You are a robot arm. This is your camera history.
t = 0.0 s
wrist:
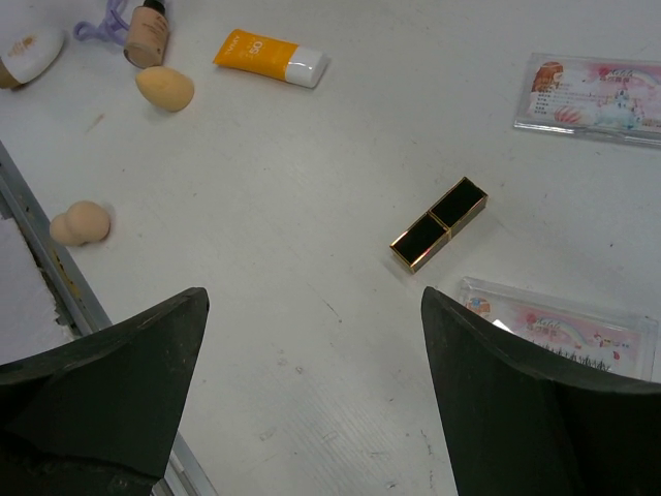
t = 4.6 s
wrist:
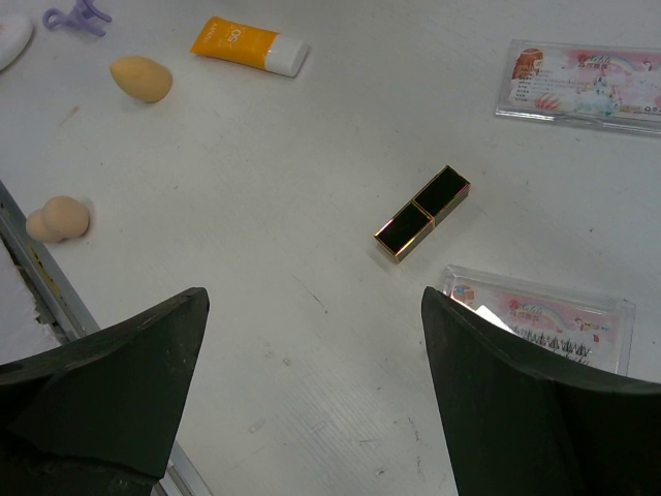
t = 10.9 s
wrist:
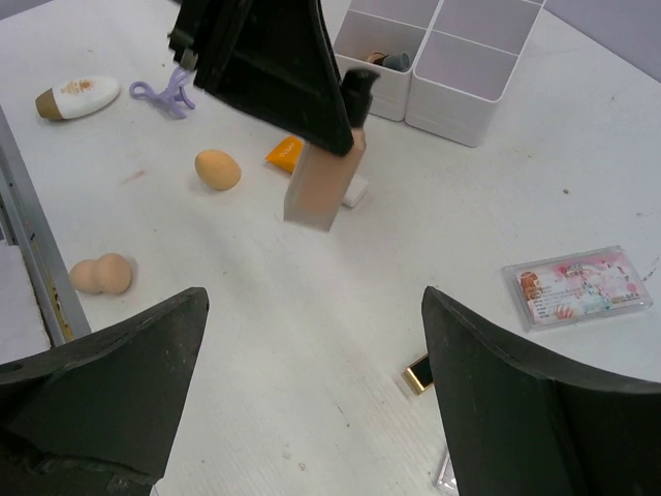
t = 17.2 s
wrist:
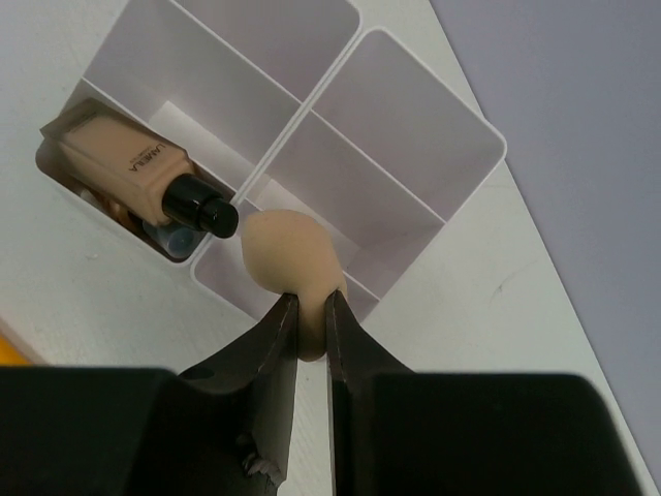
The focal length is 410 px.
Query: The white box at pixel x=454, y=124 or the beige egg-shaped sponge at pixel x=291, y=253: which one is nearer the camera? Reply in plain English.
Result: Pretty sure it's the beige egg-shaped sponge.
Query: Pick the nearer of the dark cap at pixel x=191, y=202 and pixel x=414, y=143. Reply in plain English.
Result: Should be the dark cap at pixel x=191, y=202.
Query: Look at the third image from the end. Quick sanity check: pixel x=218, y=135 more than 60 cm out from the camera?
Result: Nope
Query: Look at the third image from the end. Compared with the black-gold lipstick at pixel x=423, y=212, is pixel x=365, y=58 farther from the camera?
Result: Yep
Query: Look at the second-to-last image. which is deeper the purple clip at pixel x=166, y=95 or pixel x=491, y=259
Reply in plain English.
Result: The purple clip at pixel x=166, y=95, by depth.
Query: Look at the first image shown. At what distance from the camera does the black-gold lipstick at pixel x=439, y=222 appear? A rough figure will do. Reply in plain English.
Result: Roughly 28 cm.
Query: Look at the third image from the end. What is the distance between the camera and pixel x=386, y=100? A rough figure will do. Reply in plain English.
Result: 34 cm, roughly.
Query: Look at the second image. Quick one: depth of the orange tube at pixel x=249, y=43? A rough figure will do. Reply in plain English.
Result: 36 cm.
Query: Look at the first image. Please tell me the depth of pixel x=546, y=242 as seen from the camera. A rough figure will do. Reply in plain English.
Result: Estimated at 28 cm.
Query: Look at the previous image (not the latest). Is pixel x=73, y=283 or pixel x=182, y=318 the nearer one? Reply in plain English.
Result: Pixel x=182, y=318 is closest.
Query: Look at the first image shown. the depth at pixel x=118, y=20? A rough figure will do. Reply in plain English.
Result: Its depth is about 46 cm.
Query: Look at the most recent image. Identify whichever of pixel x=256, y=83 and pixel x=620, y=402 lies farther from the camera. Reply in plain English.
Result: The more distant is pixel x=620, y=402.
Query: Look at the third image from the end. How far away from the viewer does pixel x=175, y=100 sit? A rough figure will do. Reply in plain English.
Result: It's about 40 cm away.
